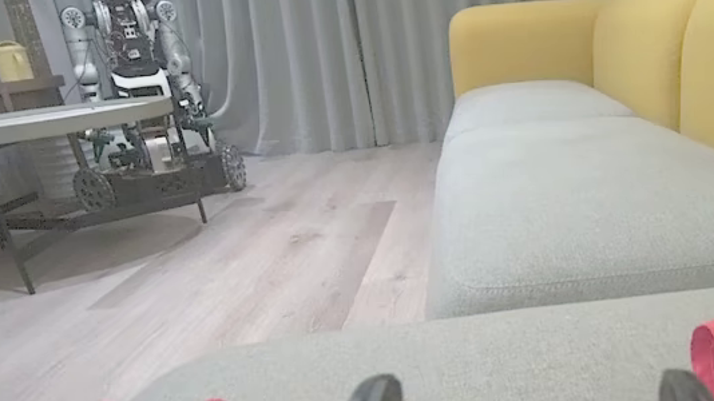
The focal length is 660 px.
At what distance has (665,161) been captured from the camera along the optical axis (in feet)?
3.243

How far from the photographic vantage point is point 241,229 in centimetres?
252.1

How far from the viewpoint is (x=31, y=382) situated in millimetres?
1496

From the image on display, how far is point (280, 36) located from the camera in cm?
400.0

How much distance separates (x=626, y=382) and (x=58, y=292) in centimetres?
202.7

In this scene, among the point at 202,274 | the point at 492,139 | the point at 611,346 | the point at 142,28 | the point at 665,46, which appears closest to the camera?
the point at 611,346

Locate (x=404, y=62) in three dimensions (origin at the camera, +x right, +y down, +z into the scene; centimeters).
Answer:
(28.5, -76.2, 391.6)

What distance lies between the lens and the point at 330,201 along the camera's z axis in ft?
9.094

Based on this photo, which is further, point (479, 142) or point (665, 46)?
point (665, 46)

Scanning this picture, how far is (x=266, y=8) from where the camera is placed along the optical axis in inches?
156.50

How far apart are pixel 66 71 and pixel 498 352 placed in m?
3.402

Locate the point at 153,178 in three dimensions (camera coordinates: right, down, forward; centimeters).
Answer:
(-79.9, -7.0, 300.0)

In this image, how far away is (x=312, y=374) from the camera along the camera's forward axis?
0.482m

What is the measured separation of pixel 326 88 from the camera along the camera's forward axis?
13.177 feet

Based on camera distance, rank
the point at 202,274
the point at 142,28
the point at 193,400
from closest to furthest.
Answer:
the point at 193,400 < the point at 202,274 < the point at 142,28

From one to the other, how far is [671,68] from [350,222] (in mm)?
1180

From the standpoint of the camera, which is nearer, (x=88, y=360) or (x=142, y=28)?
(x=88, y=360)

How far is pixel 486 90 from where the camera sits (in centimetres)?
272.9

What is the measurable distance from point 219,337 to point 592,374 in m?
1.276

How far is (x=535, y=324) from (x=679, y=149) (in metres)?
0.767

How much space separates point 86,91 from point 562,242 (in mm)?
2683

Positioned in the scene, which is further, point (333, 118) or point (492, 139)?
point (333, 118)

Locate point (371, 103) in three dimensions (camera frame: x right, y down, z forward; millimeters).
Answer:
(102, -541, 4000)
